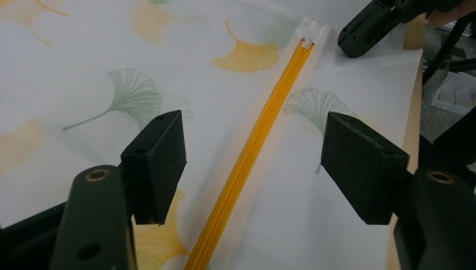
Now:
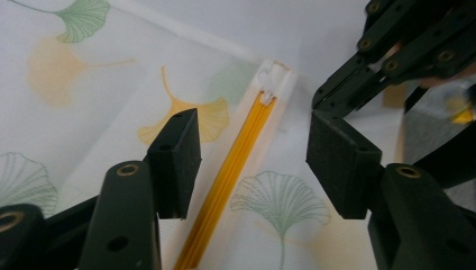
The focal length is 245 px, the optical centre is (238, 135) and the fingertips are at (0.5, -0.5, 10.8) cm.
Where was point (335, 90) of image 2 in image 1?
[356, 28]
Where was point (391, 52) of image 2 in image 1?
out of view
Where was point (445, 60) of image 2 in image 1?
out of view
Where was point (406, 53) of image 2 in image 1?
out of view
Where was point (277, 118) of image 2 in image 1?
[316, 58]
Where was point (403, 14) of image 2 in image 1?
out of view
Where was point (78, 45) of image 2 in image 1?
[164, 5]
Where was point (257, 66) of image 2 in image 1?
[299, 22]
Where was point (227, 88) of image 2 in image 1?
[276, 36]
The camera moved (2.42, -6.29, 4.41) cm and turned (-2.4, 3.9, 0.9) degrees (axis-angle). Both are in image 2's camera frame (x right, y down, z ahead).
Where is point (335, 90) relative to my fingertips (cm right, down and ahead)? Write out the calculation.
In image 1: (356, 28)
Lens distortion: small
Without the rotation = (356, 28) rotated by (2.4, -3.9, -0.9) degrees = (336, 17)
Disparity in y = 17 - 90 = -73 px
Pixels from centre = 17 - 135 = -118 px
Depth = (focal length * move down - pixels from centre * move ahead) / disparity = (245 * (-6.29) - (-118) * 4.41) / (-73) = (-1541.05 - (-520.38)) / (-73) = -1020.67 / (-73) = 14.0 cm
Right of the camera = (x - centre x) * depth / focal length = (335 - 238) * 14.0 / 245 = 5.5 cm
Down from the camera = (y - centre y) * depth / focal length = (90 - 135) * 14.0 / 245 = -2.6 cm
From the fingertips = (right, down, depth) - fingertips = (5.5, -2.6, 14.0) - (0.5, -0.5, 10.8) = (5.0, -2.1, 3.2) cm
Is that point where the fingertips would close? no
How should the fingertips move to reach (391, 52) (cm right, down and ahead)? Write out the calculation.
In image 1: out of view, so can't triangulate
Depth by eye ≈ 14.8 cm
Right of the camera ≈ 9.4 cm
Down from the camera ≈ -5.1 cm
From the fingertips = (right, down, depth) - fingertips = (9.4, -5.1, 14.8) - (0.5, -0.5, 10.8) = (8.9, -4.6, 4.0) cm
Is that point where the fingertips would close? no
